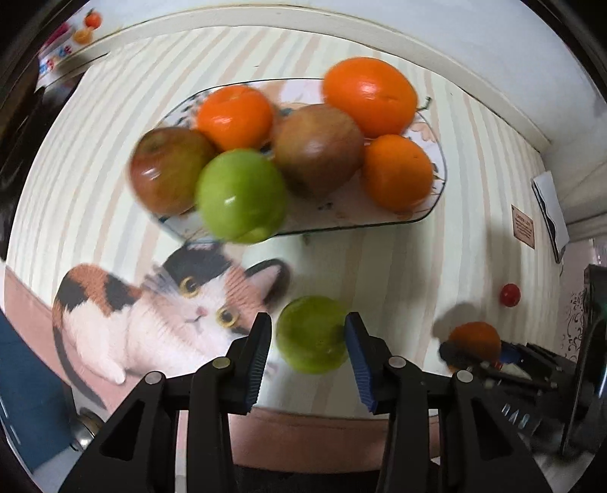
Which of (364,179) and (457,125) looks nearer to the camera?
(364,179)

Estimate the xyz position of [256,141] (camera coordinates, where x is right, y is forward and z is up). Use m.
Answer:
(-0.036, 0.154, 0.086)

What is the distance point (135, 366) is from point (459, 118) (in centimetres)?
49.0

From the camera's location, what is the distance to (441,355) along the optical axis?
154 millimetres

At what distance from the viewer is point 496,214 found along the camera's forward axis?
21.8cm

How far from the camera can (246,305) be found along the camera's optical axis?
0.569 feet

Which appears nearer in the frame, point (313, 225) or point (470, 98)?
point (313, 225)

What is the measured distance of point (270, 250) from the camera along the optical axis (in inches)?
7.14

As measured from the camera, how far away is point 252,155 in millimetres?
121

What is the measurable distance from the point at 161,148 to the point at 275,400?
0.664ft

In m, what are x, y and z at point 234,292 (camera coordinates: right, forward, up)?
(-0.055, 0.174, -0.028)

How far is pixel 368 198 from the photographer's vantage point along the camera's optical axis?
0.579ft

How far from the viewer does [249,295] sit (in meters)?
0.175

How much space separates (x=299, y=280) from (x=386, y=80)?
0.171m

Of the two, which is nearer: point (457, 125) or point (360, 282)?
point (360, 282)

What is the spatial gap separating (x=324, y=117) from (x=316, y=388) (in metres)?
0.201

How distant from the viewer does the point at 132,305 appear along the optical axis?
16.1cm
